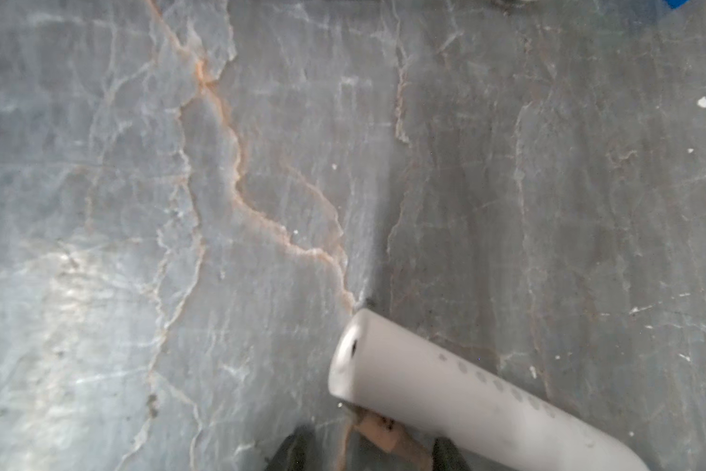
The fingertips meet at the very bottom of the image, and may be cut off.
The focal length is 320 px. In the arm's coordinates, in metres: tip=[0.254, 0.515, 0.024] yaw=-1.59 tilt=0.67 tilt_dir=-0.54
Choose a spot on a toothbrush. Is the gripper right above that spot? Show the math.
Toothbrush: at (467, 414)
Spot straight below the gripper: (373, 449)
Error right in the picture ≈ 0.021 m
Error up in the picture ≈ 0.012 m
Picture right, in the arm's axes = (cos(yaw), sin(yaw)) = (cos(-1.59), sin(-1.59)) = (-0.019, -1.000)
Picture up, in the arm's axes = (-sin(yaw), cos(yaw)) = (1.000, -0.019)
Move = error right × picture right + error up × picture up = 0.021 × (-0.019, -1.000) + 0.012 × (1.000, -0.019) = (0.012, -0.021) m
Target = tip + move = (0.254, 0.515) + (0.012, -0.021) = (0.266, 0.494) m
Length of the move = √(0.012² + (-0.021)²) = 0.024 m
Lined up (within 0.02 m)? 0.024 ≥ 0.02, so no
